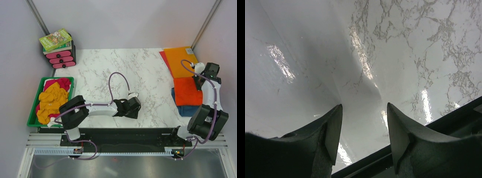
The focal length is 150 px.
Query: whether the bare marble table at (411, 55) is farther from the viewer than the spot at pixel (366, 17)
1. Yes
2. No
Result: 1
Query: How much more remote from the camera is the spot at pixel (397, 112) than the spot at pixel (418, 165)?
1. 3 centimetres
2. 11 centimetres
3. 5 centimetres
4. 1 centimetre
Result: 3
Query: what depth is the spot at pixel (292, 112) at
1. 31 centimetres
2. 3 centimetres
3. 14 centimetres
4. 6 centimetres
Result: 3
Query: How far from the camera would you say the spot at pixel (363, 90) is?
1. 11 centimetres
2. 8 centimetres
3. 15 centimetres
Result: 3
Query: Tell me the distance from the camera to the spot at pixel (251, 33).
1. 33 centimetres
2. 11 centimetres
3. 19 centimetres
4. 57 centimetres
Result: 2
